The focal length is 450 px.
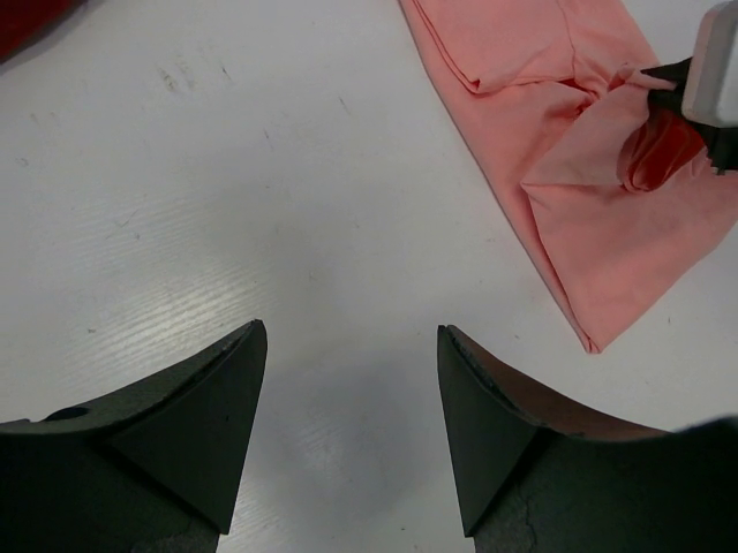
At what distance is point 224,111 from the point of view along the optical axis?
316mm

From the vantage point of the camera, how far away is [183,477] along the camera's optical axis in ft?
0.283

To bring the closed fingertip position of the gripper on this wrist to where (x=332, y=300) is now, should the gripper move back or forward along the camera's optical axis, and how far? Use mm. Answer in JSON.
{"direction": "forward", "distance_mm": 166}

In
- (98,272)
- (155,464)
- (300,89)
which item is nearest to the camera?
(155,464)

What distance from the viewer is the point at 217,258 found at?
300 millimetres

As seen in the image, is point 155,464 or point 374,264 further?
point 374,264

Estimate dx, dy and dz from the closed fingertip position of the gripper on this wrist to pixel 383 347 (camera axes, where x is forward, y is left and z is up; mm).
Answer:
(170, -17, -30)

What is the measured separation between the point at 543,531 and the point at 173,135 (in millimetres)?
317

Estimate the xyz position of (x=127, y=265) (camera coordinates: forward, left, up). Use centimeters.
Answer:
(28.7, 15.3, 0.9)

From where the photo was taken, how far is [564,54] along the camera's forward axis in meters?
0.358

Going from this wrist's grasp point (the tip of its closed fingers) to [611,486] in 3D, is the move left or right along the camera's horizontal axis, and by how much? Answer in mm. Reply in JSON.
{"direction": "right", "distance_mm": 33}

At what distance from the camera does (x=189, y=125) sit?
0.309 m

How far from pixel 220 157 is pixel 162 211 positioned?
0.178 ft

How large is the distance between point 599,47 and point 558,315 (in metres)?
0.220

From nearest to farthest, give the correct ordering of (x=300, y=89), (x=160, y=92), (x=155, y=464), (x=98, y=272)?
(x=155, y=464)
(x=98, y=272)
(x=160, y=92)
(x=300, y=89)

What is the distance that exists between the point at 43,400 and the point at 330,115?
0.263 metres

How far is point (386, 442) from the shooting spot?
0.310 m

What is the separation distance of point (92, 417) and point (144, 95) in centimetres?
29.6

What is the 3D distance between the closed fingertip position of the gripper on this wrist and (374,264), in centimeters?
17.9

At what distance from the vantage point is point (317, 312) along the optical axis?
31.2 cm

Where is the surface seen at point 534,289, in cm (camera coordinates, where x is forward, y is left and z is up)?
(35.4, -13.2, -0.8)

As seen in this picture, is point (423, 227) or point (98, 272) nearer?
point (98, 272)

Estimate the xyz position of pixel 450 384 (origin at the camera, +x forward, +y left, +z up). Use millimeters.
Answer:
(131, -24, -31)

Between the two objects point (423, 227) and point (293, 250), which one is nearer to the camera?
point (293, 250)

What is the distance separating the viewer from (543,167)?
339 mm

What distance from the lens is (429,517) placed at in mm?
309

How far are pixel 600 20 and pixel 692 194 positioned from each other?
0.534 ft
